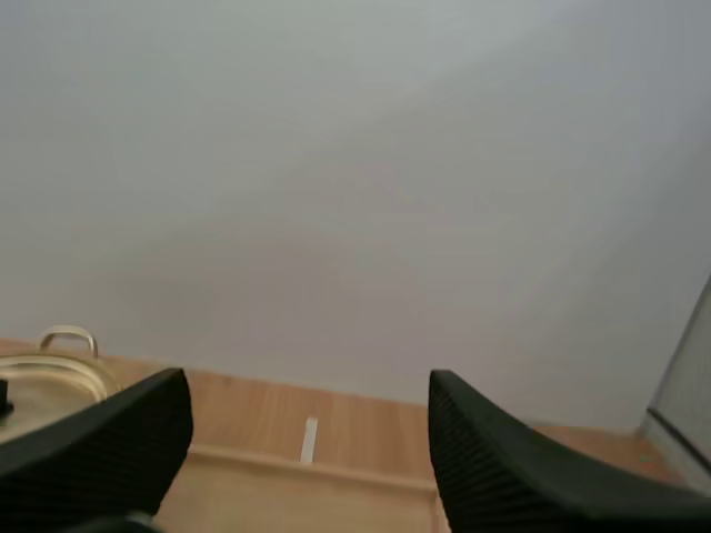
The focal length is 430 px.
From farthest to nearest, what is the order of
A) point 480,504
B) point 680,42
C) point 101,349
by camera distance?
1. point 101,349
2. point 680,42
3. point 480,504

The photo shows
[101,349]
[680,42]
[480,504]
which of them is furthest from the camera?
[101,349]

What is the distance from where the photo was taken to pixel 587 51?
0.405m

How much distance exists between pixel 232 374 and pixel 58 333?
196 mm

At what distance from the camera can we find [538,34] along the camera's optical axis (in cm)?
40.0

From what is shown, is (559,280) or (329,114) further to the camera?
(559,280)

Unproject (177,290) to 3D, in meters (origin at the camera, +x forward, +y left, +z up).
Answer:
(0.499, 0.211, -0.023)

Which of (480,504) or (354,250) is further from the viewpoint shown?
(354,250)

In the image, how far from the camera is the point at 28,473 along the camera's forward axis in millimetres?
62

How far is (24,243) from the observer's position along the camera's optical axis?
0.481 m

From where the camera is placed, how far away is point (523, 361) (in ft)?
1.730

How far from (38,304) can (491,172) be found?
54.3 cm

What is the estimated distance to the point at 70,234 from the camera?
1.563 ft

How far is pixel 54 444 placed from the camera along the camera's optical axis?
69 millimetres

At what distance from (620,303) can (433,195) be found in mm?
260

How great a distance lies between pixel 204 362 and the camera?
0.532 metres

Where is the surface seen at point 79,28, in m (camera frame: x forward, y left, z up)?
(0.401, 0.262, 0.229)

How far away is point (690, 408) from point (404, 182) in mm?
433

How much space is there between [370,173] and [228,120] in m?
0.153

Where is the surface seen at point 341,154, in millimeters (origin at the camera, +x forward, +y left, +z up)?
(442, 17, 119)

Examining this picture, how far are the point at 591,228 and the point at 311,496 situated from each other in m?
0.396

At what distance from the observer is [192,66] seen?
41.2 cm
